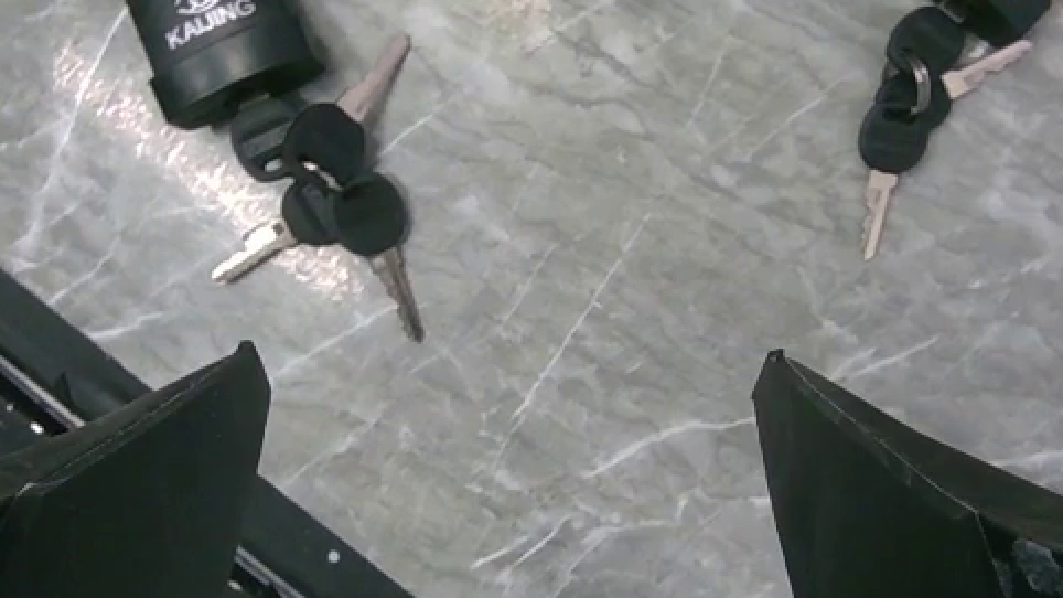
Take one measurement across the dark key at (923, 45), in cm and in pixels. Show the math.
Real size ≈ 2.2 cm
Opposite edges: (899, 70), (949, 20)
Size in pixels = √((949 − 899)² + (70 − 20)²) = 71 px
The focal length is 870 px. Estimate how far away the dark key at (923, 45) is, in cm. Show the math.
Distance = focal length × real size ÷ size in pixels = 870 × 2.2 ÷ 71 = 27.0 cm
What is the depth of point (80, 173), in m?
0.329
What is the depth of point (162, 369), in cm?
33.0
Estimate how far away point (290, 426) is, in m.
0.326
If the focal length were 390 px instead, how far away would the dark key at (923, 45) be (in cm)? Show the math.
Distance = focal length × real size ÷ size in pixels = 390 × 2.2 ÷ 71 = 12.1 cm
